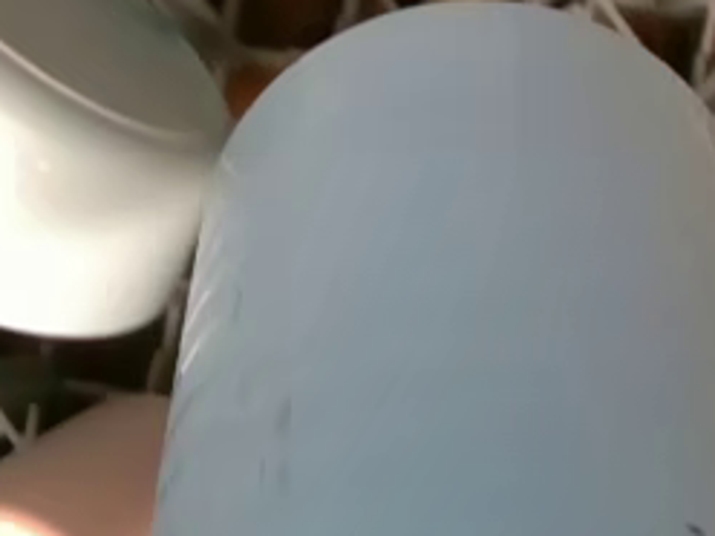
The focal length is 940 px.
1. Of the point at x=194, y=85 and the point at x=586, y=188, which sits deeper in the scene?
the point at x=194, y=85
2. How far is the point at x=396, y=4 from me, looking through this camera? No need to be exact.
roughly 31 centimeters
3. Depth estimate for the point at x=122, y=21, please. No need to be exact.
roughly 24 centimeters
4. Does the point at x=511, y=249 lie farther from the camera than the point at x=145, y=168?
no
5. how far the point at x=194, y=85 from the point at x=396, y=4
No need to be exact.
roughly 9 centimeters
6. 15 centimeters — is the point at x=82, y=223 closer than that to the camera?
no
